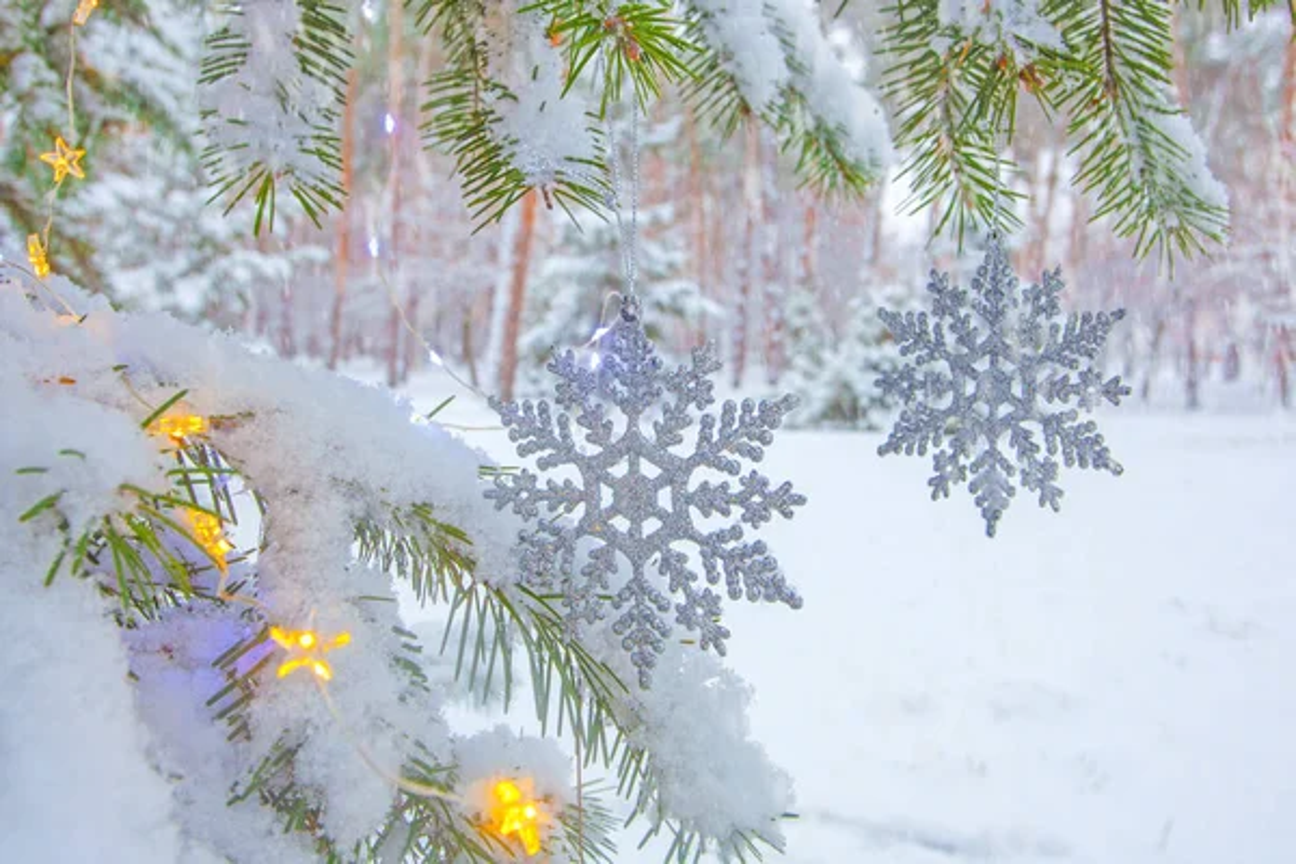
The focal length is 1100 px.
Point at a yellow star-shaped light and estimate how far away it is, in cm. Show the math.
Position in the image: (305, 651)
Edge pixels: (271, 638), (346, 644)
Apparent size = √((346 − 271)² + (644 − 638)²) = 75 px
True size ≈ 2.3 cm
Distance = focal length × true size ÷ apparent size = 1100 × 2.3 ÷ 75 = 33.7 cm
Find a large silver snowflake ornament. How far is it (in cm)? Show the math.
Position in the image: (642, 495)
Edge pixels: (603, 335), (703, 646)
Apparent size = √((703 − 603)² + (646 − 335)²) = 327 px
True size ≈ 10.1 cm
Distance = focal length × true size ÷ apparent size = 1100 × 10.1 ÷ 327 = 34.0 cm
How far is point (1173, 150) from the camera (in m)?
0.38
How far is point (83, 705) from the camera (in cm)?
31.1
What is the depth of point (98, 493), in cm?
31.3
